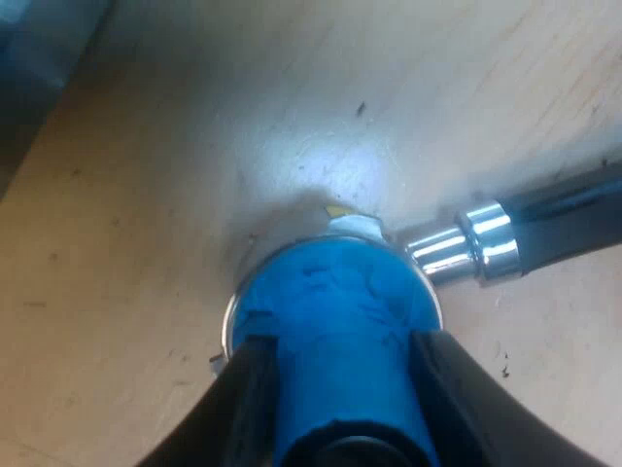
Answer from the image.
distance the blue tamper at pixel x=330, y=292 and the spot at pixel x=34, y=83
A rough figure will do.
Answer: The actual distance between the blue tamper at pixel x=330, y=292 and the spot at pixel x=34, y=83 is close to 0.11 m.
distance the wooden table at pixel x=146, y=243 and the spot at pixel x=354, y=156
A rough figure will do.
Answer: The actual distance between the wooden table at pixel x=146, y=243 and the spot at pixel x=354, y=156 is close to 0.07 m.
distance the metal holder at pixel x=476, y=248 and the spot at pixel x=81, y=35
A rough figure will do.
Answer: The actual distance between the metal holder at pixel x=476, y=248 and the spot at pixel x=81, y=35 is close to 0.13 m.
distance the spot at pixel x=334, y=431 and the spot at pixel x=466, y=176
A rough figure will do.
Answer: The actual distance between the spot at pixel x=334, y=431 and the spot at pixel x=466, y=176 is close to 0.13 m.
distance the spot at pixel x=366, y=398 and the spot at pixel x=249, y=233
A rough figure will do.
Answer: The actual distance between the spot at pixel x=366, y=398 and the spot at pixel x=249, y=233 is close to 0.11 m.
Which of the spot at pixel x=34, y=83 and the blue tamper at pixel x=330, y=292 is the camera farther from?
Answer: From the camera's viewpoint, the farther of the spot at pixel x=34, y=83 and the blue tamper at pixel x=330, y=292 is the spot at pixel x=34, y=83.
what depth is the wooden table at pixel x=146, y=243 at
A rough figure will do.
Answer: The estimated depth of the wooden table at pixel x=146, y=243 from the camera is 0.19 m.
